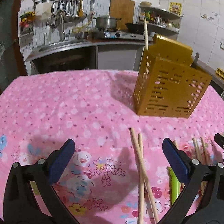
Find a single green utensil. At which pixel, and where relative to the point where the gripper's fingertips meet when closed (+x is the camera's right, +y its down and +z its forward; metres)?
[174, 183], offset (0.089, 0.081, -0.013)

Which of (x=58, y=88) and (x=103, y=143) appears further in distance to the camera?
(x=58, y=88)

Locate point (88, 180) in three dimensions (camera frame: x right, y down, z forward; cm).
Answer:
(-3.4, 9.9, 12.8)

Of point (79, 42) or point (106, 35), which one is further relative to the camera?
point (106, 35)

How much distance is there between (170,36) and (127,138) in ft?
6.660

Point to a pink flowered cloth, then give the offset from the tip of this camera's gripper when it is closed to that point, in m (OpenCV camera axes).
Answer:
(66, 103), offset (-0.111, -0.051, 0.097)

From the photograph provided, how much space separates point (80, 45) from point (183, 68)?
821 mm

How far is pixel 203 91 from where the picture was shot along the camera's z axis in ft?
0.552

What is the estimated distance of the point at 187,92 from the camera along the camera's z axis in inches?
6.89

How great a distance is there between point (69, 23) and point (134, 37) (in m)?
0.799

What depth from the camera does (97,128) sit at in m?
0.192

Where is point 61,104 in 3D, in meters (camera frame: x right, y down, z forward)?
(-0.115, -0.016, 0.225)

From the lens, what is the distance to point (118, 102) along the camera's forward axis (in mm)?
243

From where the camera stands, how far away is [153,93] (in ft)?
0.599

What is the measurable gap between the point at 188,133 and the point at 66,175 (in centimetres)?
25.4

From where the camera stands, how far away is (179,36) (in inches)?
46.25

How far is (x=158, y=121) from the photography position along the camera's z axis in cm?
21.6

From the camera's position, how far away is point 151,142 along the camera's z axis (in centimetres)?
18.0

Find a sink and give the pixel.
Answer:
(61, 44)
